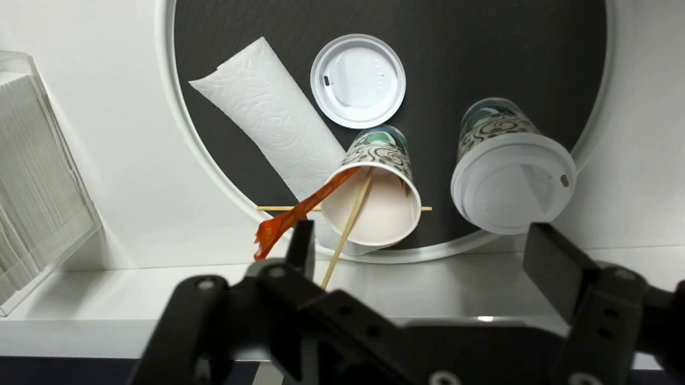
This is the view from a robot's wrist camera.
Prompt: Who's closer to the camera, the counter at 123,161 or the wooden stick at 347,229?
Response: The wooden stick.

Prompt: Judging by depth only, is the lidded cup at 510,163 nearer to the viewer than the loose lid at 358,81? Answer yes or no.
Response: Yes.

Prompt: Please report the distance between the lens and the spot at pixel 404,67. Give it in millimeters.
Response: 377 millimeters.

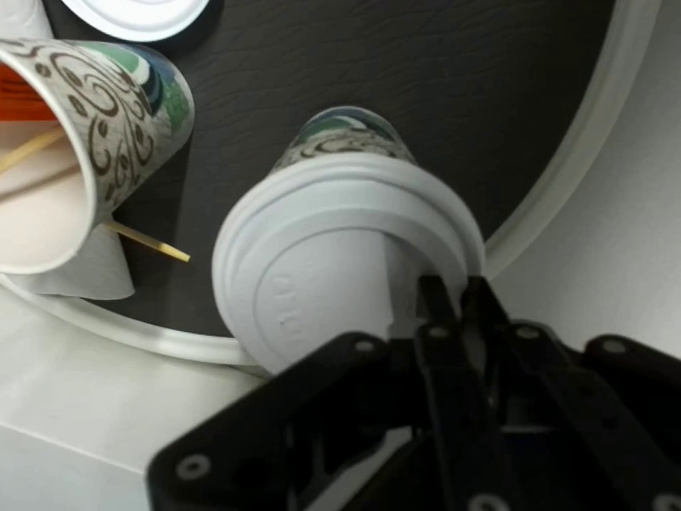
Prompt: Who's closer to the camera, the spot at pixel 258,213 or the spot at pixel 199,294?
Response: The spot at pixel 258,213.

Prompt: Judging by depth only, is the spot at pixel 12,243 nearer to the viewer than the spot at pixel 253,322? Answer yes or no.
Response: No.

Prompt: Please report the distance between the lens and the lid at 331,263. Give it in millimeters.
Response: 156 millimeters.

